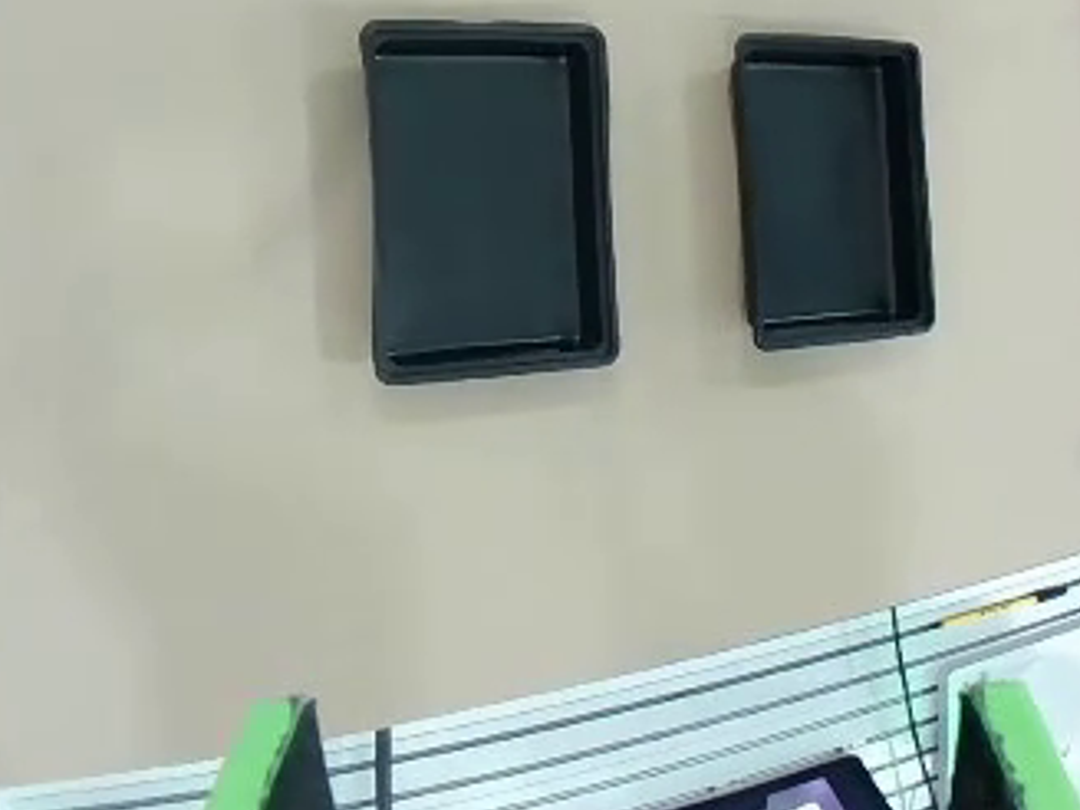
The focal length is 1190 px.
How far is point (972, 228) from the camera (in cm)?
80.2
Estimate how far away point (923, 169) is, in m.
0.749
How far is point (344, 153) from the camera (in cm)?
61.7
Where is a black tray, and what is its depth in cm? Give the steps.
Pixel: (488, 113)
Opposite edges: (375, 204), (608, 196)
Apparent span = sqrt((608 - 375)**2 + (204 - 196)**2) = 233 px
Actual span ~ 13.0 cm
Distance = focal length * actual span / apparent span = 1190 * 13.0 / 233 = 66.4 cm
